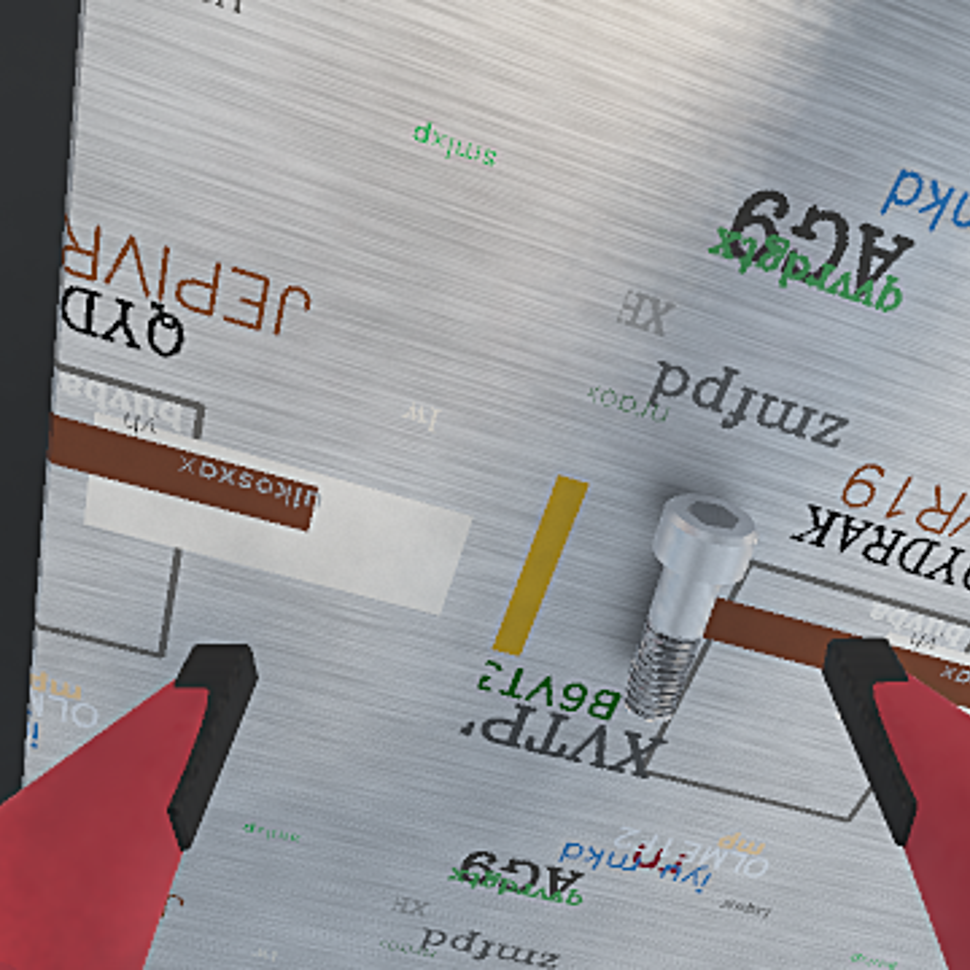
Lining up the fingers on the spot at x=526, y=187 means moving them zero centimetres to the left and four centimetres up.
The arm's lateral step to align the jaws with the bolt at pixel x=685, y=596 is four centimetres to the right.
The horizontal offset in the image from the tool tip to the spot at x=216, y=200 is seven centimetres to the left.
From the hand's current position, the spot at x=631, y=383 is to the right.
